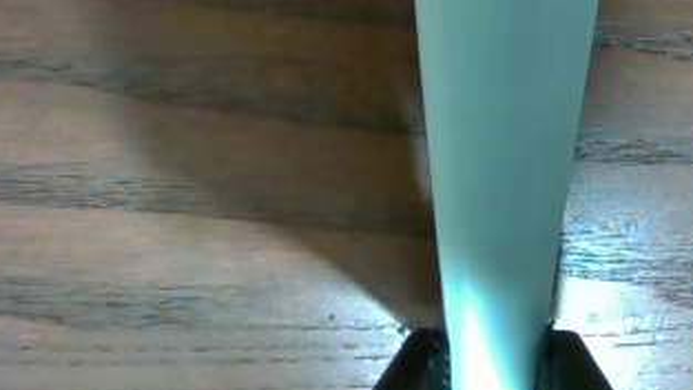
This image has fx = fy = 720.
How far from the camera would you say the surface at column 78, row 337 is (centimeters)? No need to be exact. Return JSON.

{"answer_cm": 11}

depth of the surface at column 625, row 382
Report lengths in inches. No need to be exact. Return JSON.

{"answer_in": 4}

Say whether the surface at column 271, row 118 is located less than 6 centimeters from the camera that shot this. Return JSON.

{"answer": false}

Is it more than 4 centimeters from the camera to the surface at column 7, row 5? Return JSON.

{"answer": true}

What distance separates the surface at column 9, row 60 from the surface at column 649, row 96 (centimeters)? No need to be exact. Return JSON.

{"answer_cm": 7}

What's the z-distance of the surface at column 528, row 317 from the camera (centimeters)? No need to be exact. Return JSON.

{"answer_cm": 9}

